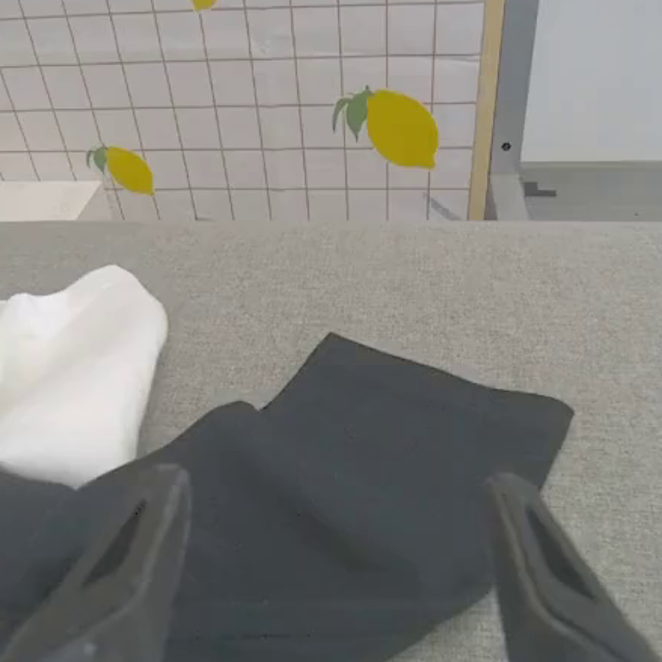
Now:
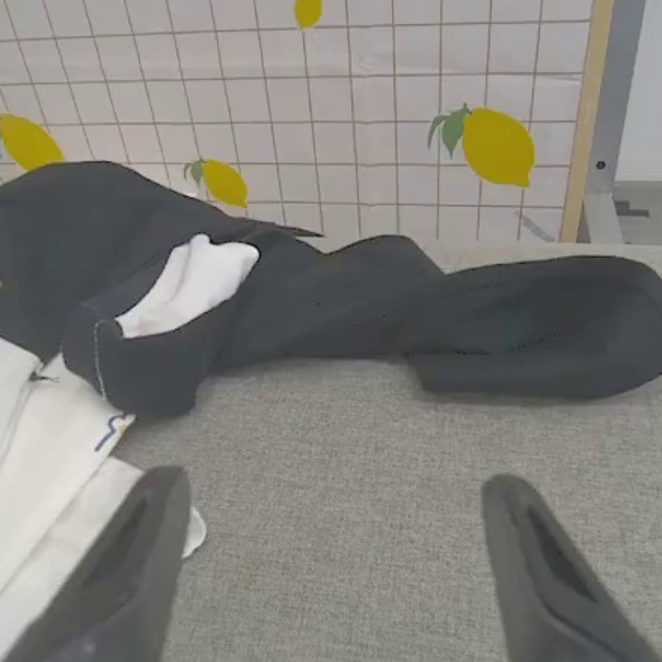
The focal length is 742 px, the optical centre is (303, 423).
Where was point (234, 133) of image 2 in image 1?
[136, 119]
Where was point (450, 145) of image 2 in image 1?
[354, 128]
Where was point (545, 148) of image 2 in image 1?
[448, 130]
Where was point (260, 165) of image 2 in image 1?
[164, 151]
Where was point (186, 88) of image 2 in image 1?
[83, 73]
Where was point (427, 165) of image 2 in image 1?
[333, 148]
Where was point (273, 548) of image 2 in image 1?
hidden
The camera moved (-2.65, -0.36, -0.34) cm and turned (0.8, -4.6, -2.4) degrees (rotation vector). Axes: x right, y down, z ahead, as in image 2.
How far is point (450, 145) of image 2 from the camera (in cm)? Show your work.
In image 1: (354, 128)
Lens distortion: small
Without the rotation = (354, 128) rotated by (-0.8, 4.6, 2.4) degrees = (426, 141)
Shift in x = 426 − 450 = -24 px
Pixels from centre = 426 − 303 = 123 px
Depth = (focal length × move right − pixels from centre × move ahead) ÷ shift = (742 × (-2.65) − 123 × (-0.34)) ÷ (-24) = (-1966.3 − (-41.82)) ÷ (-24) = -1924.48 ÷ (-24) = 80.2 cm
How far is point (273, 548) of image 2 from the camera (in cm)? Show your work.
In image 1: hidden, so can't triangulate
Depth ≈ 24.6 cm
